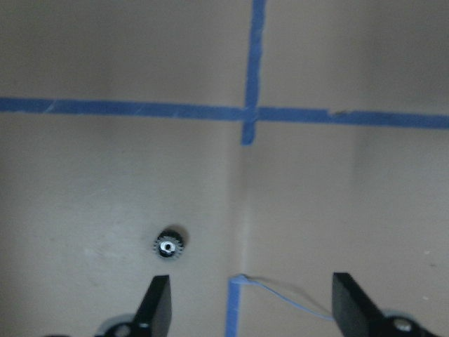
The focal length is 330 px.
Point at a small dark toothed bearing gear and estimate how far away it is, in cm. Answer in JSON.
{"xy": [169, 243], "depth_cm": 24.7}
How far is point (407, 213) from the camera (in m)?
0.24
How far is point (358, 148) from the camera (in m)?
0.23
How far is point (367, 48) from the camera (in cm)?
22.1
